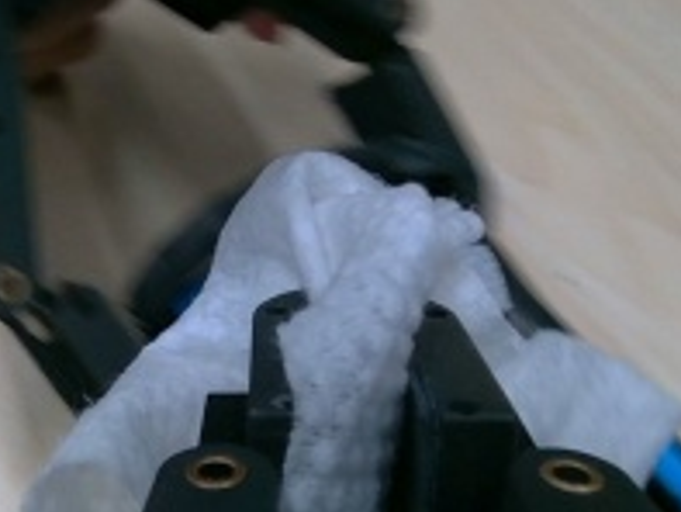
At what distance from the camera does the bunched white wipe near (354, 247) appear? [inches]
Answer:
3.7
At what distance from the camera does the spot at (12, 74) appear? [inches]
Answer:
4.3
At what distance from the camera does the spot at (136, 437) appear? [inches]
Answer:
3.3
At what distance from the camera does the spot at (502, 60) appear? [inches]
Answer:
8.8
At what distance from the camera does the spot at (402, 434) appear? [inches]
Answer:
3.2
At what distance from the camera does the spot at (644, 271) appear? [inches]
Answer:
7.0
